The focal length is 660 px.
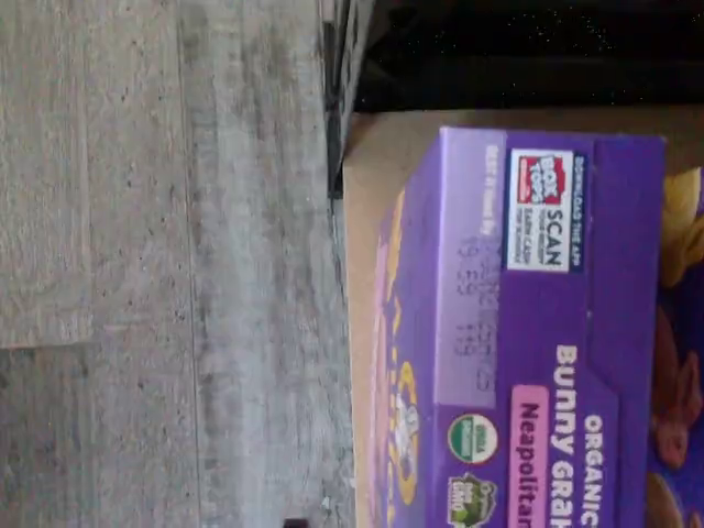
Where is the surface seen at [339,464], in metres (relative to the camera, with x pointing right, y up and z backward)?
(-0.013, -0.113, -0.400)

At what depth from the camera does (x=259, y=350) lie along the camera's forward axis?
0.40m

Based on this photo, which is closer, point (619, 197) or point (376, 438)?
point (619, 197)

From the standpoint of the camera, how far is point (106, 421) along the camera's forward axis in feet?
1.27

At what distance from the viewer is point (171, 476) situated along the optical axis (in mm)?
389

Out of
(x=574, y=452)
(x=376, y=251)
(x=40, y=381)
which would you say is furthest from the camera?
(x=40, y=381)

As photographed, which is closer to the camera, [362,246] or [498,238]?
[498,238]

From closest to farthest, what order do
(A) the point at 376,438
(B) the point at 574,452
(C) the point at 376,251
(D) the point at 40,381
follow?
(B) the point at 574,452 → (A) the point at 376,438 → (C) the point at 376,251 → (D) the point at 40,381

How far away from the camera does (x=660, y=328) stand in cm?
22.8

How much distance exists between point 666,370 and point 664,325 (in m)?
0.01

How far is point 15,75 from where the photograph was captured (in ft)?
1.29

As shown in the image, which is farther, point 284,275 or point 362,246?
point 284,275

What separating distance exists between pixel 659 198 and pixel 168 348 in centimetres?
31.6

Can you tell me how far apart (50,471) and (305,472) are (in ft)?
0.48

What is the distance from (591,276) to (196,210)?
0.30 m

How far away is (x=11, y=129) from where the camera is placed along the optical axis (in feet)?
1.28

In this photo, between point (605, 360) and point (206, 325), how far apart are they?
0.30 meters

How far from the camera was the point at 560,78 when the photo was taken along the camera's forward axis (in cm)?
29.9

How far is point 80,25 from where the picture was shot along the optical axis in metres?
0.40

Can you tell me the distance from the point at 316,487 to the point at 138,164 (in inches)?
8.66

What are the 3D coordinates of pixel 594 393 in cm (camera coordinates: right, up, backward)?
(4.6, -2.3, -13.2)

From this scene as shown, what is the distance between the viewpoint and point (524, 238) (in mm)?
133

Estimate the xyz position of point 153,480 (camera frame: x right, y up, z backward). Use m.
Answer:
(-0.121, -0.118, -0.388)
